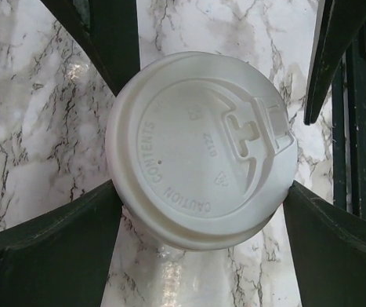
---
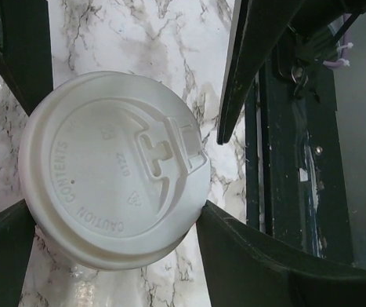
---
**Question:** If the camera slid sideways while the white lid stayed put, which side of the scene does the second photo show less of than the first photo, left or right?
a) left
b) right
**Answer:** a)

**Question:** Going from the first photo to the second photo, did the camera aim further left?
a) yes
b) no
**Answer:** b)

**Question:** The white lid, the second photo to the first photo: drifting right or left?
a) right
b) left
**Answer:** a)

